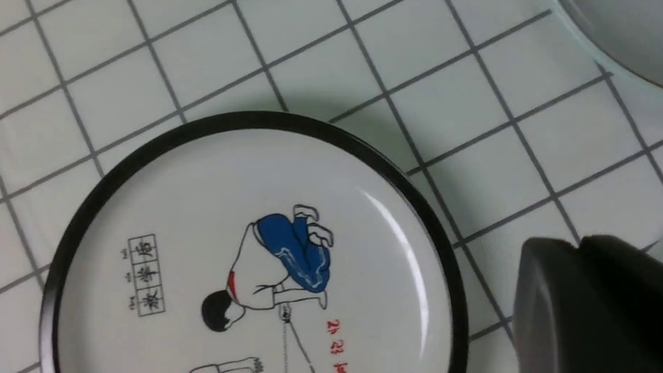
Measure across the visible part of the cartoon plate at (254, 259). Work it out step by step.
Real size ≈ 17.3 cm
Opposite edges: (60, 242), (448, 242)
Apparent size = 448 − 60 = 388 px
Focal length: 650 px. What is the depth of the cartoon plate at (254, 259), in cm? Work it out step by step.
Depth = focal length × real size ÷ apparent size = 650 × 17.3 ÷ 388 = 29.0 cm
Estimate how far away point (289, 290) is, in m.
0.30
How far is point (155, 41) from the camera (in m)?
0.33
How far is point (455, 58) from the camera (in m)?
0.31
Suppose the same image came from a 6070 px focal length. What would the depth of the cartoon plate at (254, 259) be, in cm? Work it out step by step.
Depth = focal length × real size ÷ apparent size = 6070 × 17.3 ÷ 388 = 270.6 cm
